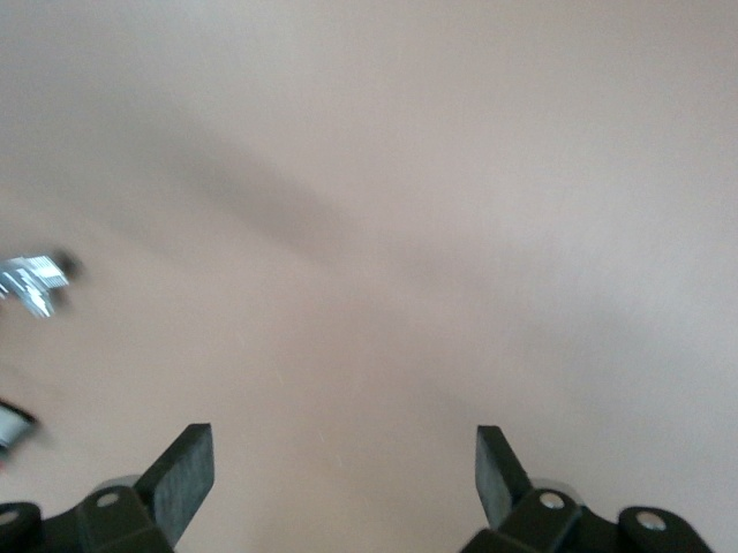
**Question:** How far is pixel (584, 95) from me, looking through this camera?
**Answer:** 27.5 cm.

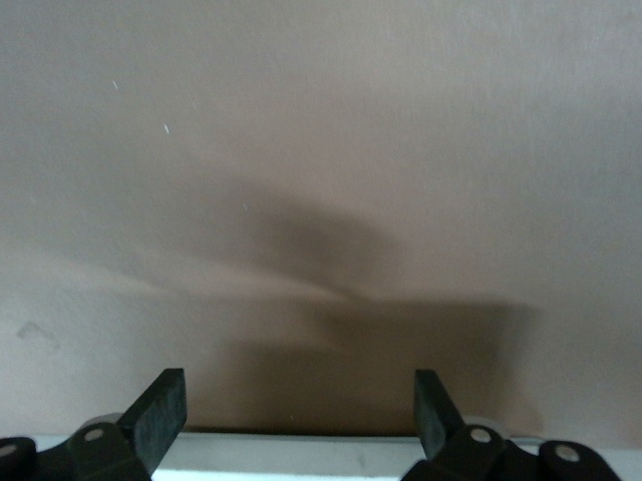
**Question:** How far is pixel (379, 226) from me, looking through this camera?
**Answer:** 18.2 cm.

